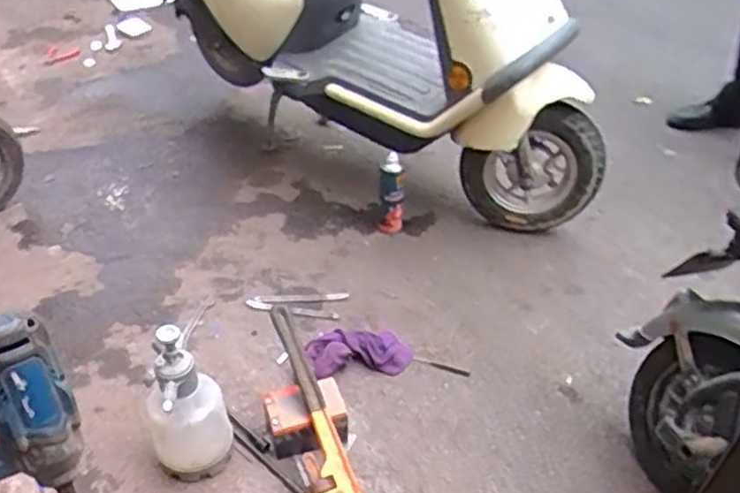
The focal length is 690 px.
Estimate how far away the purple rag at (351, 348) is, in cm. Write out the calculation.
Edges: (305, 354), (412, 350)
Actual size ≈ 24.3 cm
Size in the image = sqrt((412 - 305)^2 + (354 - 350)^2) = 107 px
Distance from the camera = focal length * actual size / size in the image = 690 * 24.3 / 107 = 156.7 cm
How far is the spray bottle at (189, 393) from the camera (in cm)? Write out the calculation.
Edges: (164, 323), (202, 479)
Actual size ≈ 29.7 cm
Size in the image = sqrt((202 - 164)^2 + (479 - 323)^2) = 161 px
Distance from the camera = focal length * actual size / size in the image = 690 * 29.7 / 161 = 127.3 cm
